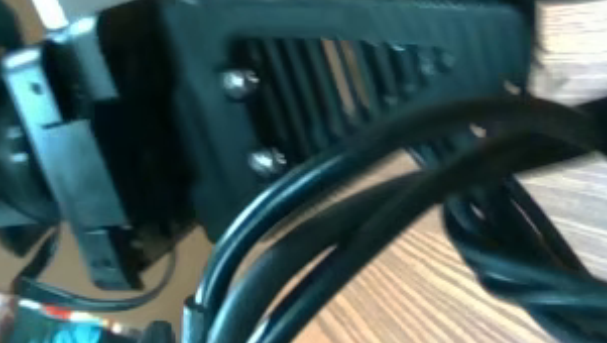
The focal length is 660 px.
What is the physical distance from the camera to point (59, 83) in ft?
0.456

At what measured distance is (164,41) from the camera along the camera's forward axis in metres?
0.148

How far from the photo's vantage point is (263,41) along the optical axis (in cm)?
14.8

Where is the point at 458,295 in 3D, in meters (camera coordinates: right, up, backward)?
(0.089, -0.072, -0.413)

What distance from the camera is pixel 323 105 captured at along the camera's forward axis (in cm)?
15.3

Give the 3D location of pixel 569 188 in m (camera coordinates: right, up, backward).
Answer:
(0.131, -0.007, -0.354)

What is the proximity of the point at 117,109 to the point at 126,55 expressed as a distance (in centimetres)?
1.3

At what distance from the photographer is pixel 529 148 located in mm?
128

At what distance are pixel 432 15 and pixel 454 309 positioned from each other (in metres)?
0.306

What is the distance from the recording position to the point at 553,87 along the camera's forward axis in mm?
383

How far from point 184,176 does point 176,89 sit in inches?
0.89

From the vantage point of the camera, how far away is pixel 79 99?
140 mm

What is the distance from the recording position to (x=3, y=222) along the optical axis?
20.8 centimetres

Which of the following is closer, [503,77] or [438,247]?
[503,77]

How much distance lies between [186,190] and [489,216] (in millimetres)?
70

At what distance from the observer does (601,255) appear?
32.8 centimetres

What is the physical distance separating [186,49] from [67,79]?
0.028 metres

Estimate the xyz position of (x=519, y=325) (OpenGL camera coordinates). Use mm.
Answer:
(108, -78, -364)
